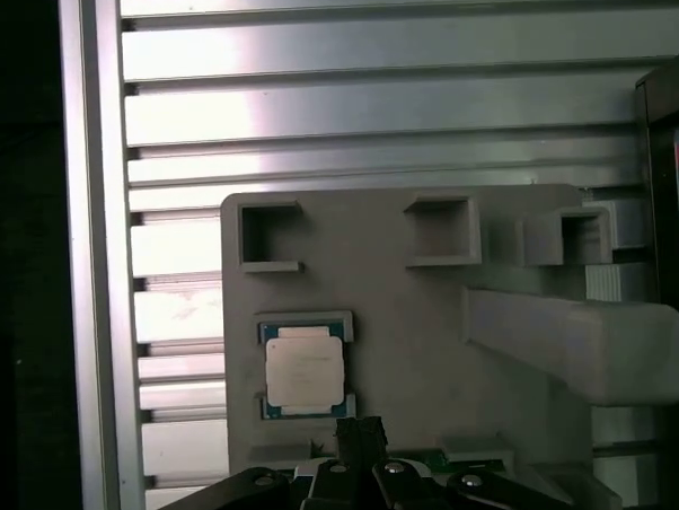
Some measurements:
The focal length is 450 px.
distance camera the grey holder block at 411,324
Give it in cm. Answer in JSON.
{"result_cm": 26.5}

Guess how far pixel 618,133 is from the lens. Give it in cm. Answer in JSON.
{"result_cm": 28.2}

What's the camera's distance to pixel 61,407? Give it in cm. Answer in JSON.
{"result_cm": 105.4}

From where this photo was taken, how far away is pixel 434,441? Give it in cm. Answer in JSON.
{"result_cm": 26.4}

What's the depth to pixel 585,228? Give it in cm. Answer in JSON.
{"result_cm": 24.4}

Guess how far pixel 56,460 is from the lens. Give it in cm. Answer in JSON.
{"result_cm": 105.0}

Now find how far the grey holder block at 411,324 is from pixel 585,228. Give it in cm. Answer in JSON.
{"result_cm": 10.9}

